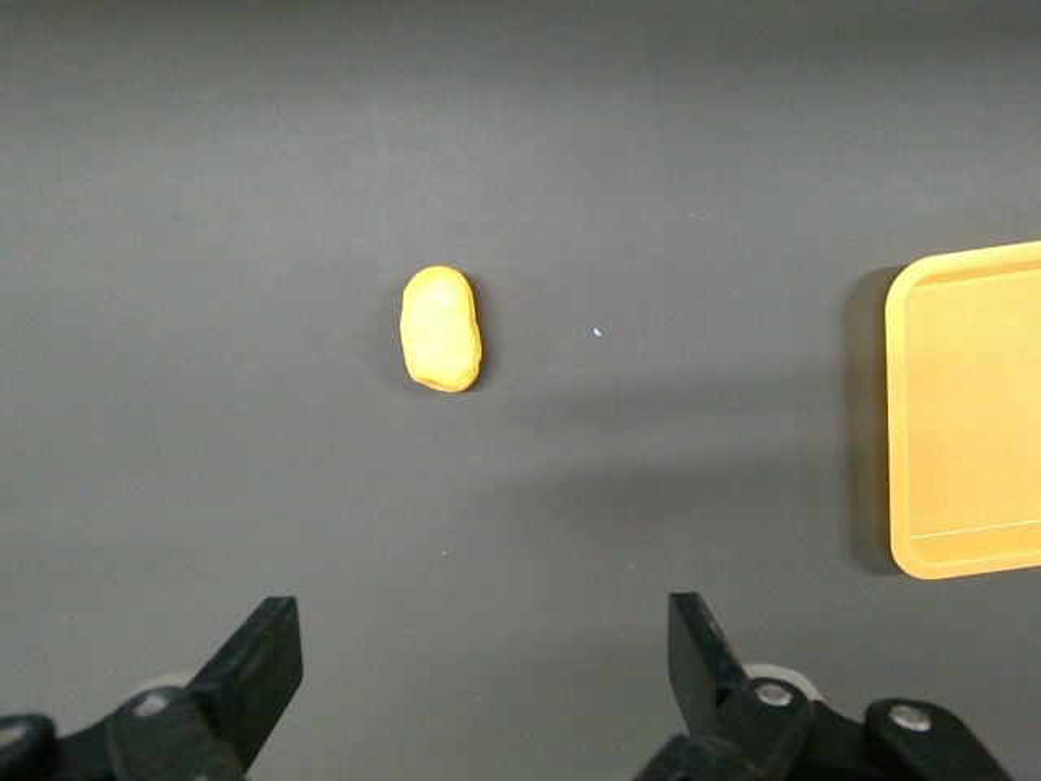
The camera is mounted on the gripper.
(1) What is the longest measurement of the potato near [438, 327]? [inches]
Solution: Around 3.6 in long.
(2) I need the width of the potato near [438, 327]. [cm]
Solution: Best guess: 6.0 cm.
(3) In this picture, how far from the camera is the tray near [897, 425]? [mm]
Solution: 487 mm or so.
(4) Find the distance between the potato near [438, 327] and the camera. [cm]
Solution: Around 45.5 cm.
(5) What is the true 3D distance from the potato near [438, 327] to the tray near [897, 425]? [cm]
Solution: About 36.1 cm, straight-line.
